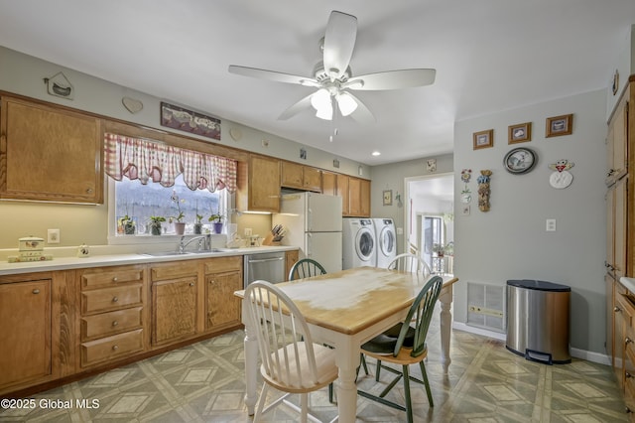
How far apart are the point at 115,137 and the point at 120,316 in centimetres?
157

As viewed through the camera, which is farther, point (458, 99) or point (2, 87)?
point (458, 99)

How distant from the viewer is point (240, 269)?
3156 millimetres

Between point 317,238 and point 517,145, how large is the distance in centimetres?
253

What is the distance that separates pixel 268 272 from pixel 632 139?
324cm

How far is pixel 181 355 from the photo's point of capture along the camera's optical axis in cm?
255

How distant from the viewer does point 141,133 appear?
2.72m

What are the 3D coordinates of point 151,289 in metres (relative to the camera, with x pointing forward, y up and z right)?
(2.49, -0.68, -1.45)

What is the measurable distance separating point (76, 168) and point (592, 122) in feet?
14.7

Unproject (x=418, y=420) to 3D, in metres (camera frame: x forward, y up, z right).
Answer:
(1.72, -1.26, 0.61)

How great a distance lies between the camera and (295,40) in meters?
1.89

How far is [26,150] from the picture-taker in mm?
2111

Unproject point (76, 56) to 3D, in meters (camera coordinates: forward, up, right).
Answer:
(2.12, 1.15, -1.78)

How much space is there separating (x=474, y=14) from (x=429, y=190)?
551 cm

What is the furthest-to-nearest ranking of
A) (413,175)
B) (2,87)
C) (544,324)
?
(413,175)
(544,324)
(2,87)

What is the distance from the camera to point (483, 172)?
313 cm

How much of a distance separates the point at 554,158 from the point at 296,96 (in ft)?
8.37

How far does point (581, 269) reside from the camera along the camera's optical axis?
2586 mm

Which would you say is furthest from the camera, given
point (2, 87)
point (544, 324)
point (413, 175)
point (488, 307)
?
point (413, 175)

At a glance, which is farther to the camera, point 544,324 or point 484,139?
point 484,139

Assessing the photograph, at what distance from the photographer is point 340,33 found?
4.61 feet

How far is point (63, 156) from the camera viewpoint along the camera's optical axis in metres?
2.28
